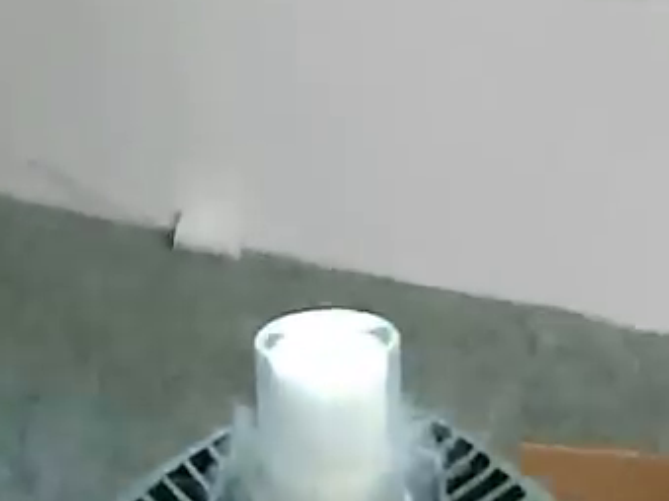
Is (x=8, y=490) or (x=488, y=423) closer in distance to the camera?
(x=8, y=490)

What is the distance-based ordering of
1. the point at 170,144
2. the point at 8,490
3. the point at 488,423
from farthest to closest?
the point at 170,144 > the point at 488,423 > the point at 8,490

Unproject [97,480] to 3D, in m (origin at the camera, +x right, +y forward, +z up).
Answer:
(-0.105, 0.387, -0.102)

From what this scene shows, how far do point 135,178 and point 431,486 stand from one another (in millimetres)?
439

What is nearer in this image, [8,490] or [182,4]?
[8,490]

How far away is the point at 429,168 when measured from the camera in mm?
511

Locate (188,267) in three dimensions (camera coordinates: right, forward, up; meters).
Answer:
(-0.085, 0.517, -0.010)

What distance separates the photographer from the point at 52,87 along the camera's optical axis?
19.77 inches

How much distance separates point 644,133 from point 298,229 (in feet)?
0.65

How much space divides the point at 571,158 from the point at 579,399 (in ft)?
0.43

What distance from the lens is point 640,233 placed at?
52.4 centimetres

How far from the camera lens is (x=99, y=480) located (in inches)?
15.26

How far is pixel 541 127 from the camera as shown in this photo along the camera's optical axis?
0.49 m

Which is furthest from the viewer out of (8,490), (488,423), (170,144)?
(170,144)

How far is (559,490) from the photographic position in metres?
0.42

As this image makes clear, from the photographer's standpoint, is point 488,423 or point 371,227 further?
point 371,227

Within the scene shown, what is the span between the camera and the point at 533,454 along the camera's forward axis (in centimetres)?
40.6

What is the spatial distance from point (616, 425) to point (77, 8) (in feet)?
1.19

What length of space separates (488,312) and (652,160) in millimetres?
123

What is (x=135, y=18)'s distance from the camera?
47.8 centimetres

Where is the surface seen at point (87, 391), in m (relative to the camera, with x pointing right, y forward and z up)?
(-0.120, 0.428, -0.069)

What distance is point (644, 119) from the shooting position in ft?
1.60

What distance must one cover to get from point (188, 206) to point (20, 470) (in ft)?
0.66
